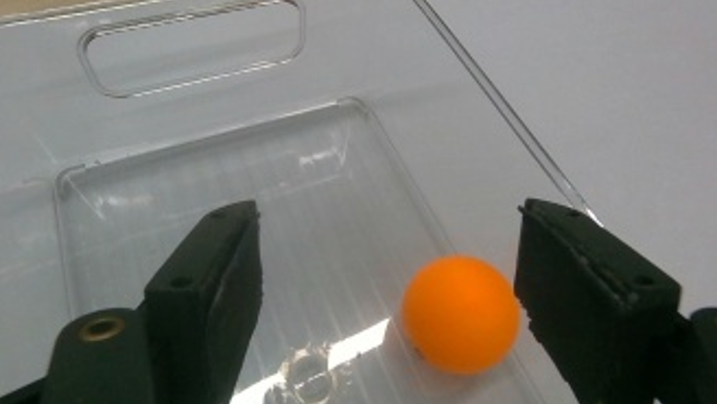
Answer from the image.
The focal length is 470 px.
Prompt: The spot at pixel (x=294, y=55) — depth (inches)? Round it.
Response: 8 inches

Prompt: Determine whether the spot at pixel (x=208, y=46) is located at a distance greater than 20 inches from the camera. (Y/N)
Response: N

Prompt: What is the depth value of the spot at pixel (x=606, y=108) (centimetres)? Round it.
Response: 27 centimetres

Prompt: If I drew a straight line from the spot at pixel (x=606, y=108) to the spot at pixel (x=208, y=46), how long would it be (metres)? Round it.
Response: 0.22 metres

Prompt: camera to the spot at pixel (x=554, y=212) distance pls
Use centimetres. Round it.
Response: 9 centimetres

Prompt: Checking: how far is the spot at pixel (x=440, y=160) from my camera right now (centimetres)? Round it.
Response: 23 centimetres

